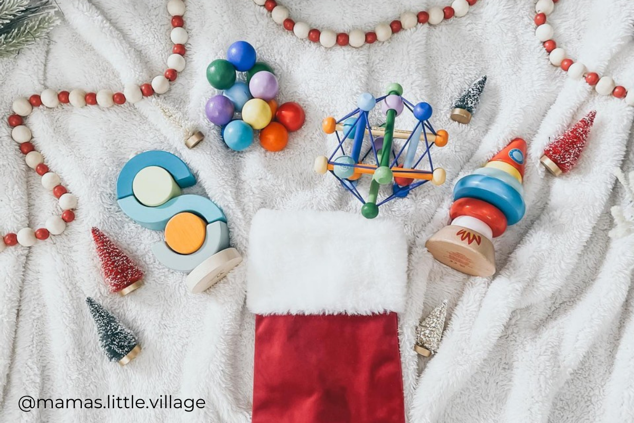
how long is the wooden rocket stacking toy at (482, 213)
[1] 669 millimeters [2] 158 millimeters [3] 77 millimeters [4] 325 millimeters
2
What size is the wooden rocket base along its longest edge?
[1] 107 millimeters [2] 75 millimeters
2
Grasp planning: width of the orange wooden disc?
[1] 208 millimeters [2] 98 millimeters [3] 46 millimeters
3
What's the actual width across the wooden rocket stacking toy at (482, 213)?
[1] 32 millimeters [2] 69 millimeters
2
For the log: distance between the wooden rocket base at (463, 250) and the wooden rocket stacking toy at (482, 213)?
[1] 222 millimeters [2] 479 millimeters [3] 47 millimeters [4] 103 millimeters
3
